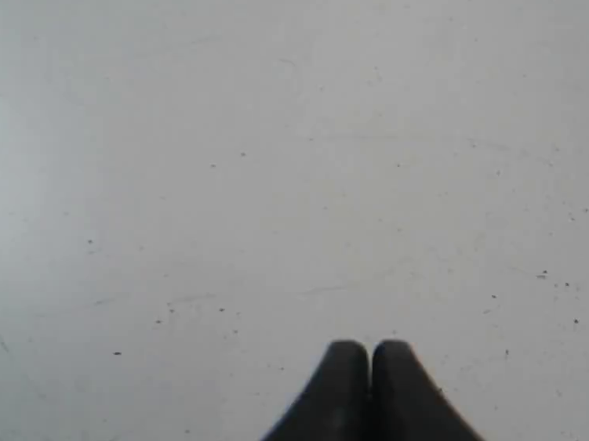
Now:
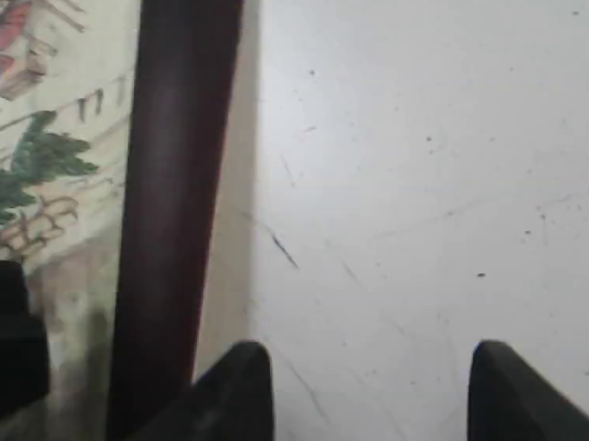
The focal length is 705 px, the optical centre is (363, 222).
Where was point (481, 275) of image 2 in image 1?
[115, 354]
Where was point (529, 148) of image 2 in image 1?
[166, 258]
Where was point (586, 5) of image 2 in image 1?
[219, 161]
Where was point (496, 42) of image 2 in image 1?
[152, 176]
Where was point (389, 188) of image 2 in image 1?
[49, 276]
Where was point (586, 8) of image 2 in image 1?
[218, 163]
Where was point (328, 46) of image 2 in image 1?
[12, 153]
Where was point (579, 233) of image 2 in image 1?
[193, 324]
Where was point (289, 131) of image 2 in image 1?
out of view
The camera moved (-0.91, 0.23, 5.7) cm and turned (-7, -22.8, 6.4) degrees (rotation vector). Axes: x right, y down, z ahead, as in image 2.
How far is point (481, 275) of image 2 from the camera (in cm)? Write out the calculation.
In image 1: (115, 354)
Lens distortion: small
Without the rotation = (115, 354) rotated by (7, 22.8, -6.4) degrees = (417, 271)
Shift in x = 417 - 481 = -64 px
Pixels from centre = 417 - 363 = 54 px
Depth = (focal length × move right - pixels from centre × move ahead) / shift = (705 × (-0.91) - 54 × 5.7) / (-64) = (-641.55 - 307.8) / (-64) = -949.35 / (-64) = 14.8 cm
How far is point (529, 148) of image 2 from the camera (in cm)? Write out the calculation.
In image 1: (166, 258)
Lens distortion: small
Without the rotation = (166, 258) rotated by (7, 22.8, -6.4) degrees = (452, 177)
Shift in x = 452 - 529 = -77 px
Pixels from centre = 452 - 363 = 89 px
Depth = (focal length × move right - pixels from centre × move ahead) / shift = (705 × (-0.91) - 89 × 5.7) / (-77) = (-641.55 - 507.3) / (-77) = -1148.85 / (-77) = 14.9 cm
